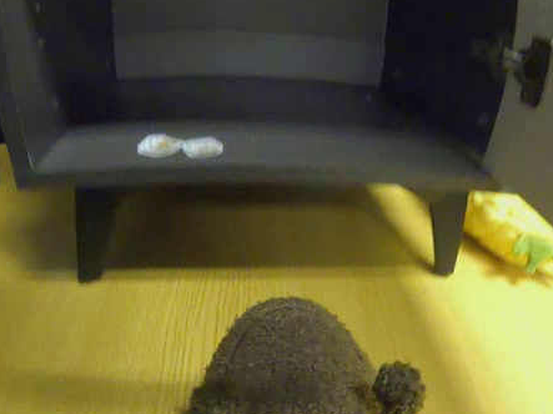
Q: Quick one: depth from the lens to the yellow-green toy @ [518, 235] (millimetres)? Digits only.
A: 335
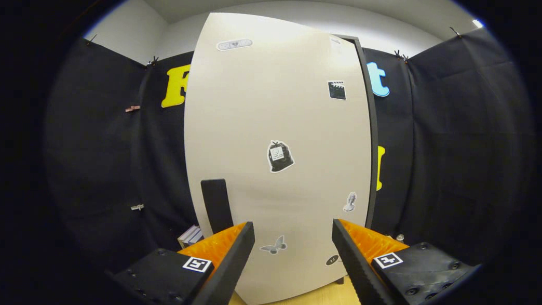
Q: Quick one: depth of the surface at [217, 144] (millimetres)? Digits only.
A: 231
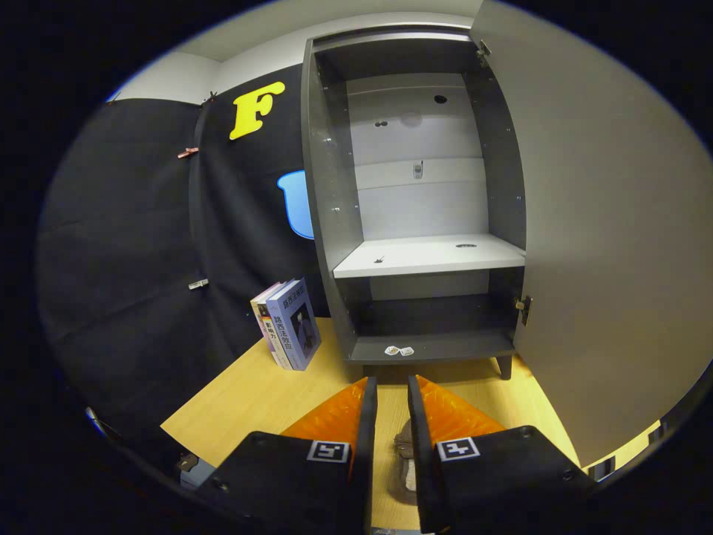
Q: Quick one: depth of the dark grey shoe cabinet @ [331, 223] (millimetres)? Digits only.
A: 437
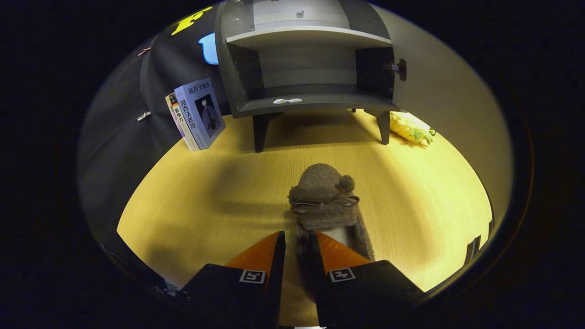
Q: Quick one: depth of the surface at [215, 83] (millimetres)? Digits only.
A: 490
